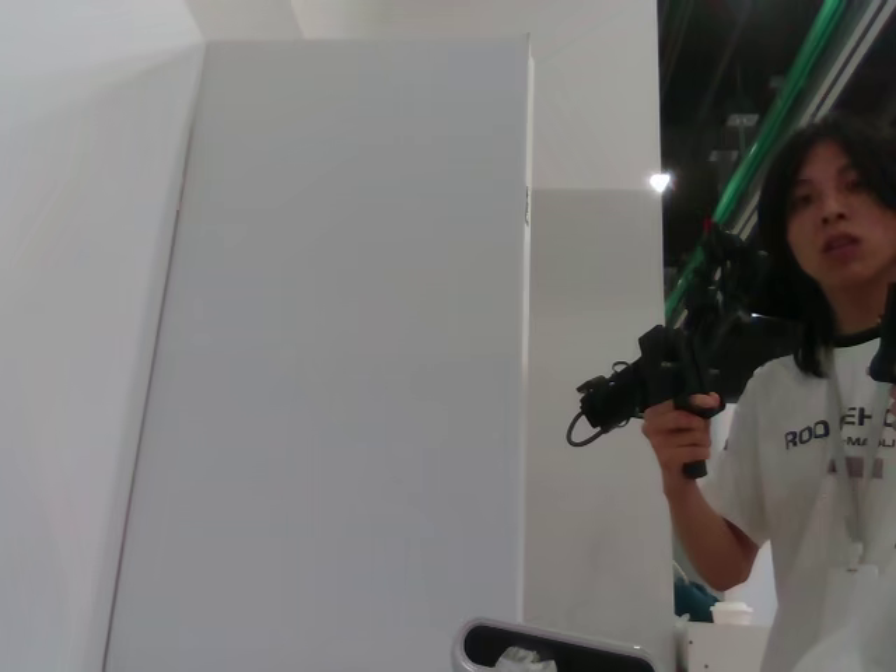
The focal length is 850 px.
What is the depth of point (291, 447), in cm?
85.4
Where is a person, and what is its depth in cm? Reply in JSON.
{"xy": [819, 420], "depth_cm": 100.8}
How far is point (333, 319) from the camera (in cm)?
89.4
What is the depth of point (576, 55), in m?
2.205
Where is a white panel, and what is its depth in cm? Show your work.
Location: (349, 350)
Edge pixels: (155, 352), (522, 359)
Apparent size = √((522 − 155)² + (359 − 352)²) = 367 px
True size ≈ 38.5 cm
Depth = focal length × true size ÷ apparent size = 850 × 38.5 ÷ 367 = 89.2 cm
